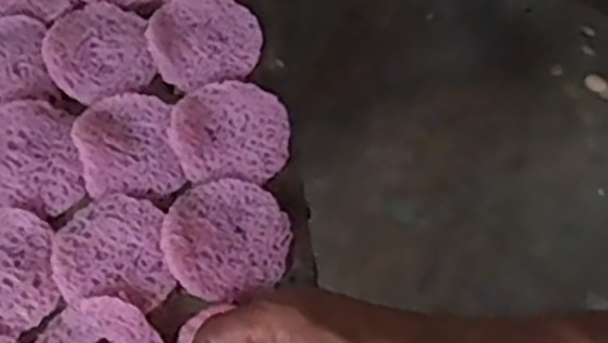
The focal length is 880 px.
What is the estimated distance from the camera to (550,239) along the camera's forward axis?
1.534 metres

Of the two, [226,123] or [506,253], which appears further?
[506,253]

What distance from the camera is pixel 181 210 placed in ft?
1.774

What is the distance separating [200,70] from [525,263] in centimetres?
103.2

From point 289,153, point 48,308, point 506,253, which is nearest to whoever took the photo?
point 48,308

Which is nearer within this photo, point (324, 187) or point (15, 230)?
point (15, 230)

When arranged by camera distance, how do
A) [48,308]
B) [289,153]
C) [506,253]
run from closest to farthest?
[48,308] < [289,153] < [506,253]

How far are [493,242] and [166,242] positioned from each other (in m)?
1.065

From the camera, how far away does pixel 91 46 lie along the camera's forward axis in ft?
1.919

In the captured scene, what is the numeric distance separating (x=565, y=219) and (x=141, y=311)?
1.181m

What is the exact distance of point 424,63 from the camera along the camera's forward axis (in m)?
1.692

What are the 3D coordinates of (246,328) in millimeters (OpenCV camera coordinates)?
(-28, 75, 421)

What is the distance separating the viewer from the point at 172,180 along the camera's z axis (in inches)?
21.81

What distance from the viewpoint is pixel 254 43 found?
0.606m

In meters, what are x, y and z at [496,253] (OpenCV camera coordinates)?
(0.311, 0.134, 1.500)

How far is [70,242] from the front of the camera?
52.1 cm

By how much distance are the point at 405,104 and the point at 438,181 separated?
162 mm

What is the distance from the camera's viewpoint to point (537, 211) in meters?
1.559

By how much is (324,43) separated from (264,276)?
120.0cm

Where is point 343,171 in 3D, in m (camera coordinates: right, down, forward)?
(0.065, 0.000, 1.543)

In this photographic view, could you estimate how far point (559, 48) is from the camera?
1.730 metres

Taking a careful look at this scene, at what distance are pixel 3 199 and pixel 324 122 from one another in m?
1.074

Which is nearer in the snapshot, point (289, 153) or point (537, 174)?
point (289, 153)
